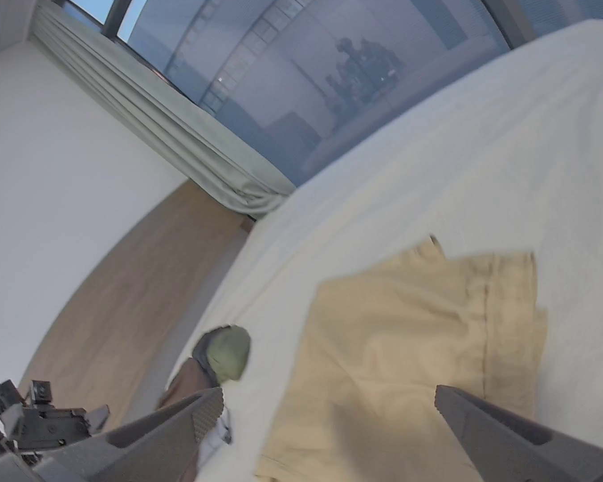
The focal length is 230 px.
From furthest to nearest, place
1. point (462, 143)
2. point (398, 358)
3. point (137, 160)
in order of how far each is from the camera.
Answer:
point (137, 160) > point (462, 143) > point (398, 358)

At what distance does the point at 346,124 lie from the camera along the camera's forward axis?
107.6cm

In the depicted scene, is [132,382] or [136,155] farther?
[136,155]

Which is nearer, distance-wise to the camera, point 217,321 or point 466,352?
point 466,352

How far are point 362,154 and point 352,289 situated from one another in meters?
0.676

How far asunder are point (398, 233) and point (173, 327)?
92.9 centimetres

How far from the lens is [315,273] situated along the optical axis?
0.417 metres

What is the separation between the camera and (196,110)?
3.478ft

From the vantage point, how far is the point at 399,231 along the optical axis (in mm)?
308

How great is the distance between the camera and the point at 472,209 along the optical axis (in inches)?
8.98

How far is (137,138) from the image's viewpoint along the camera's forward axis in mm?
1177

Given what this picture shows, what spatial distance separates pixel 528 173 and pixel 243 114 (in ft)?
4.146

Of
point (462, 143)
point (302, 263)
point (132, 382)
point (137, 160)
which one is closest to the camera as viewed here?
point (462, 143)

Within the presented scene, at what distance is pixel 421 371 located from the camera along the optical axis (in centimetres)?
11.3

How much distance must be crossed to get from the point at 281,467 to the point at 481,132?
1.760 ft

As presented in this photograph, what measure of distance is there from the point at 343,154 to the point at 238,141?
53.7 cm

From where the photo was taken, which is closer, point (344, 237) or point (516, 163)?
point (516, 163)

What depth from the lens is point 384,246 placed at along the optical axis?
314mm

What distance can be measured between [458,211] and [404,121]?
0.633 m

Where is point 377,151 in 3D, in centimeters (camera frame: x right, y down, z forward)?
(22.6, -28.1, 67.4)

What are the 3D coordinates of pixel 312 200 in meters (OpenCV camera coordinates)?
(0.037, -0.142, 0.813)

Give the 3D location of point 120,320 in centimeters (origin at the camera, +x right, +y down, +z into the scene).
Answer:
(-70.3, 27.2, 73.0)

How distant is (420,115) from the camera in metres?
0.640
